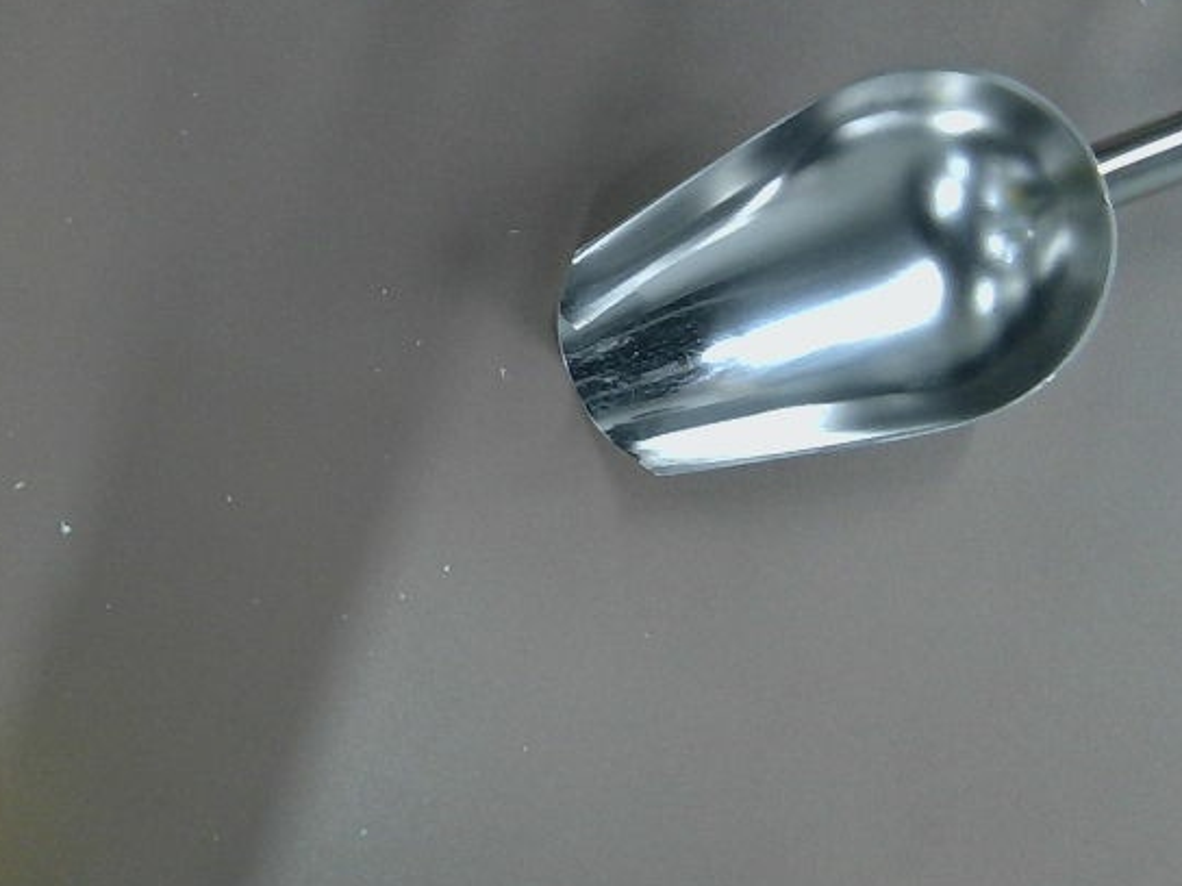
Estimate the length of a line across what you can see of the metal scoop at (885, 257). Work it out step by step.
Real span ≈ 15.1 cm
Edges: (558, 326), (1111, 210)
Span in pixels = √((1111 − 558)² + (326 − 210)²) = 565 px
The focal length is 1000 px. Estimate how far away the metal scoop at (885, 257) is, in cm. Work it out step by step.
Distance from the camera = focal length × real span / span in pixels = 1000 × 15.1 / 565 = 26.7 cm
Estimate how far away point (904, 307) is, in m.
0.28
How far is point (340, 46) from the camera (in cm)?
30.1
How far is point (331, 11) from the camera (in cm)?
30.0
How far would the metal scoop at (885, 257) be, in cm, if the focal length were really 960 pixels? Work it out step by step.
Distance from the camera = focal length × real span / span in pixels = 960 × 15.1 / 565 = 25.7 cm
